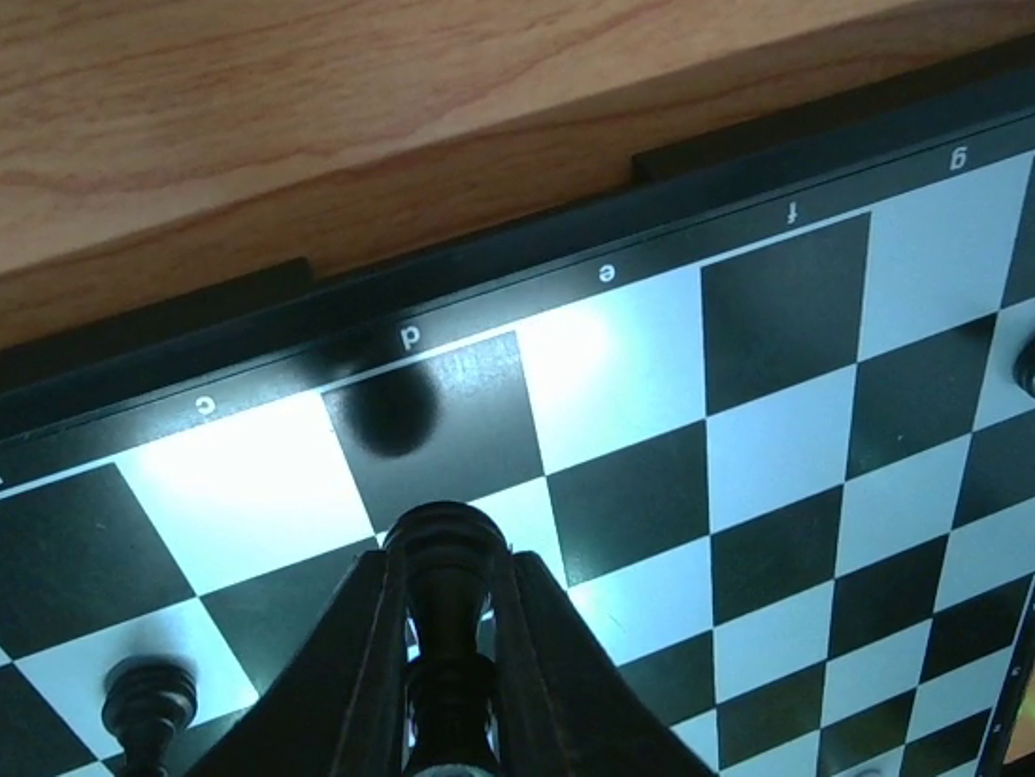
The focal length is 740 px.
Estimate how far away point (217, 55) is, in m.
0.101
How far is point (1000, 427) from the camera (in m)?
0.159
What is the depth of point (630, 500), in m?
0.140
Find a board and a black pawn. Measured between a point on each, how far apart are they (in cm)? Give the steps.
Board: at (747, 417), depth: about 13.7 cm
Black pawn: at (147, 710), depth: about 12.6 cm
Difference in the image plane: about 11.8 cm
Depth difference = 13.7 - 12.6 = 1.1 cm
Straight-line distance = sqrt(difference in the image plane^2 + depth difference^2) = sqrt(11.8^2 + 1.1^2) = 11.9 cm
